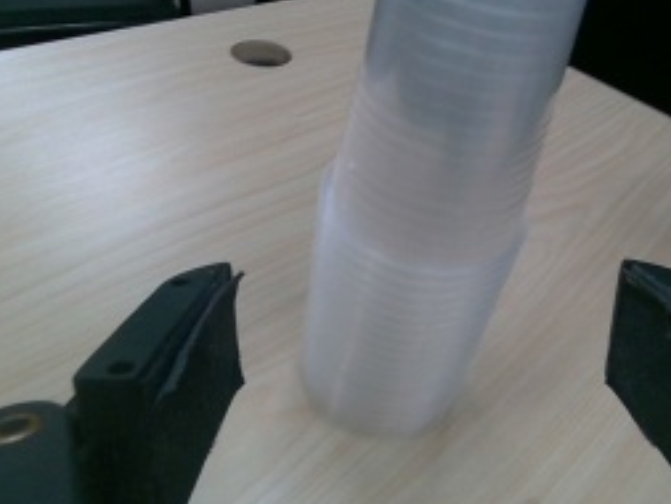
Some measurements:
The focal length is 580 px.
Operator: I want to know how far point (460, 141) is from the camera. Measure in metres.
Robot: 0.152
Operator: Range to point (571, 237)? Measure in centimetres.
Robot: 34.8
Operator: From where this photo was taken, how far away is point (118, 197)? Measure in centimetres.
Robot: 32.4
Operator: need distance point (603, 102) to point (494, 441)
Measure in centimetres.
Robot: 37.6
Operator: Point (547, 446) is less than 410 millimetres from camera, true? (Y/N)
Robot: Y
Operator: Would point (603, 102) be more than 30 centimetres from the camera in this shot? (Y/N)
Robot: Y
